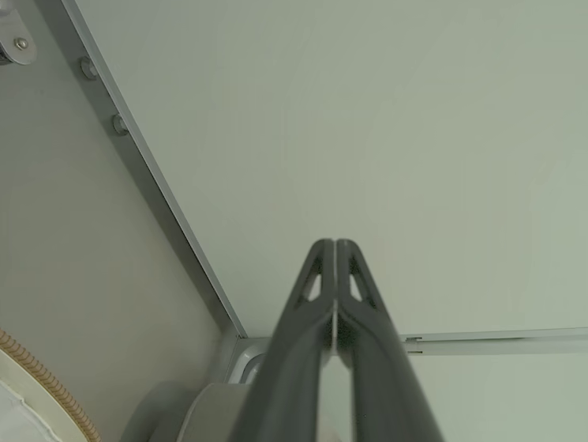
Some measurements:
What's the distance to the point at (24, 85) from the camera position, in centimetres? approximately 56.0 centimetres
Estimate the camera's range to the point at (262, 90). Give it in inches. approximately 22.8 inches
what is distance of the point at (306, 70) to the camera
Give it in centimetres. approximately 55.0 centimetres
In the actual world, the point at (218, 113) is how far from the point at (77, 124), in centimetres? approximately 23.5 centimetres
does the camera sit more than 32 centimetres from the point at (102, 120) yes
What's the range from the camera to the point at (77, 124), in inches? approximately 25.4 inches
